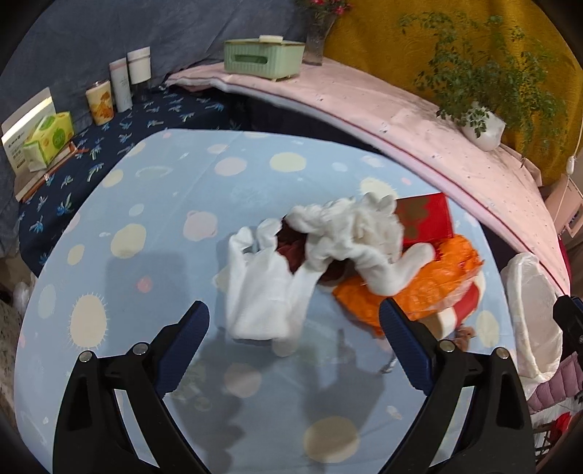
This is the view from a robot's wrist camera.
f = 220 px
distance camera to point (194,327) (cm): 9.0
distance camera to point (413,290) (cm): 15.1
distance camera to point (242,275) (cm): 16.9
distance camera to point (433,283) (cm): 14.8
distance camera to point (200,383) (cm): 13.9
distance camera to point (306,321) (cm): 18.1
